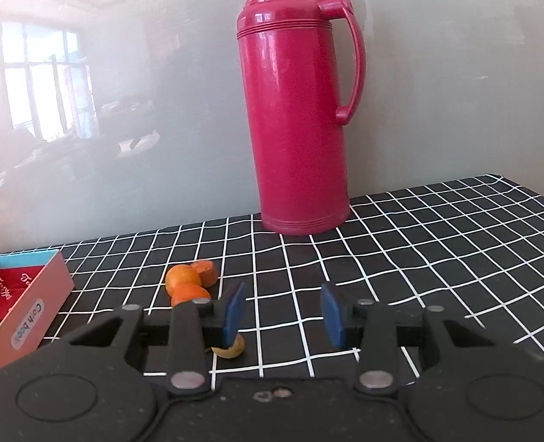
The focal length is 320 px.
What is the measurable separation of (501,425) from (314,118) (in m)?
0.38

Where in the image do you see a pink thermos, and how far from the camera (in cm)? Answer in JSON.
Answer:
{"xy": [299, 110], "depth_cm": 37.5}

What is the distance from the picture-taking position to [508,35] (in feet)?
1.41

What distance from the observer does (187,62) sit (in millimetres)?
440

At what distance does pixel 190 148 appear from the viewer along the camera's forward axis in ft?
1.61

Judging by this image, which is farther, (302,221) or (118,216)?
(118,216)

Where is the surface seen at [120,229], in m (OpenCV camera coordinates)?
(-0.272, 0.016, 0.529)

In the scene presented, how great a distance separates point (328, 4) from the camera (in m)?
0.32

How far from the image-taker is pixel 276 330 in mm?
275

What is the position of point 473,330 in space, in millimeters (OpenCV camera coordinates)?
(53, 30, 69)

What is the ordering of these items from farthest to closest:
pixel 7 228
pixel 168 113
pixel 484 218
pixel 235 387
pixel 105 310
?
pixel 7 228
pixel 168 113
pixel 484 218
pixel 105 310
pixel 235 387

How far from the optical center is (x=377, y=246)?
0.38 meters

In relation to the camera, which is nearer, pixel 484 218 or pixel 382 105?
pixel 484 218

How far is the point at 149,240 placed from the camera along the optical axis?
480 millimetres

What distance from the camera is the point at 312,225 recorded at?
1.399 feet

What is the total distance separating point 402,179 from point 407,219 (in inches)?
5.20

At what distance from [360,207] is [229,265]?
0.23 metres

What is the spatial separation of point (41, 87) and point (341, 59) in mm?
522

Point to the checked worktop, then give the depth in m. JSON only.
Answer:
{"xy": [463, 247], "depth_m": 0.339}
